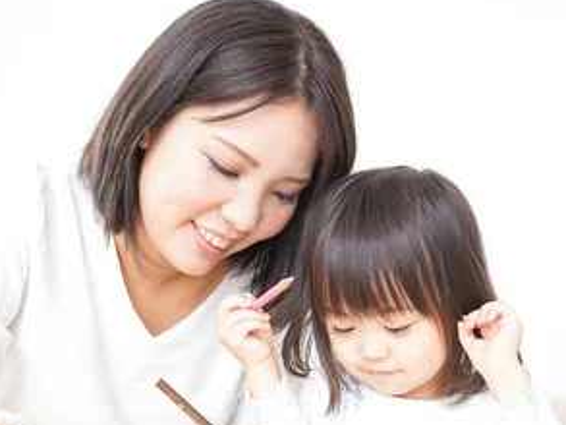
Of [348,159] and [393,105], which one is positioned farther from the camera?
[393,105]

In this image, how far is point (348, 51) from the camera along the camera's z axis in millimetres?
3487

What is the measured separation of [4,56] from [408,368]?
2.85 metres

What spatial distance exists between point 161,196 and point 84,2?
268cm

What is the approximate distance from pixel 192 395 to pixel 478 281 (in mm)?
400

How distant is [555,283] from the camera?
3.23 metres

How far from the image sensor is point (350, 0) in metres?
3.52

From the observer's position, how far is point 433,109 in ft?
11.1

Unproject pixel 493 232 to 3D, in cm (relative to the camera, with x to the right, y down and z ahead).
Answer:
(61, 6, 328)

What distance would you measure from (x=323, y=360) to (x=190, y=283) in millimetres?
207

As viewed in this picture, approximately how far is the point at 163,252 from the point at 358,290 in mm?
235

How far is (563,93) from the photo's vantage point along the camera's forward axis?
10.7ft

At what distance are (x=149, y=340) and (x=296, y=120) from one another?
0.35 m

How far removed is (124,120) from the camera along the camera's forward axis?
1323 millimetres

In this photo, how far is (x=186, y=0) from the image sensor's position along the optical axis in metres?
3.71

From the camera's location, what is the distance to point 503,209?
3273 millimetres

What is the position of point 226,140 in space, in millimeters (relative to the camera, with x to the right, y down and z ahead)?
(-61, -78, 1232)

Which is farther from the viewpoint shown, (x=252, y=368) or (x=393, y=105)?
(x=393, y=105)

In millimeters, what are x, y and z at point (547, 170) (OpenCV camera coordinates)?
(755, -118, 3261)

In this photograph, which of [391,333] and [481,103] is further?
[481,103]

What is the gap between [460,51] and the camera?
133 inches
